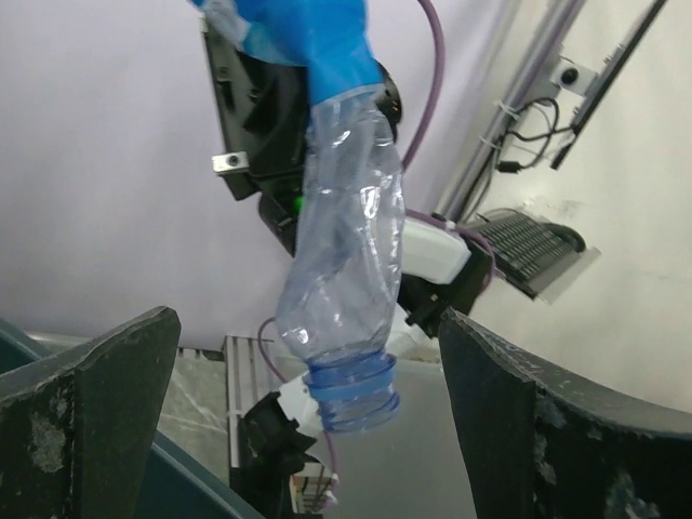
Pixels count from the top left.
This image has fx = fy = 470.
(1) Tell me the distance from the viewpoint to the spot at <197, 441>. (Unit: centimetres) Reply in plain English.
Solution: The image puts the spot at <197, 441> at a depth of 66.8 cm.
(2) Estimate how far from the lens the spot at <514, 67> is. (Unit: centimetres) Reply in plain English.
Solution: Seen from the camera, the spot at <514, 67> lies at a depth of 76.0 cm.
(3) How far from the spot at <302, 490> is the spot at <475, 462>? (Unit: centimetres) Reply in plain English.
Solution: distance from the spot at <475, 462> to the spot at <302, 490> is roughly 62.1 cm
(4) What's the distance from my viewpoint to the spot at <554, 331>? (Unit: centimetres) Reply in plain English.
Solution: From where the picture was taken, the spot at <554, 331> is about 125.5 cm away.
(5) Could you check if the spot at <475, 462> is closer to the camera than 20 cm?
Solution: Yes
(6) If I'm looking through this camera, how far away is the spot at <597, 87>? (Unit: centimetres) Reply in plain English.
Solution: The scene depth at the spot at <597, 87> is 60.5 cm.
(7) Check if the spot at <302, 490> is closer to camera than the spot at <269, 87>.
Solution: No
(8) Not the pixel distance, the real one: how far is the spot at <269, 87> from the spot at <197, 441>? (Unit: centimetres) Reply in plain English.
Solution: The distance from the spot at <269, 87> to the spot at <197, 441> is 58.4 cm.
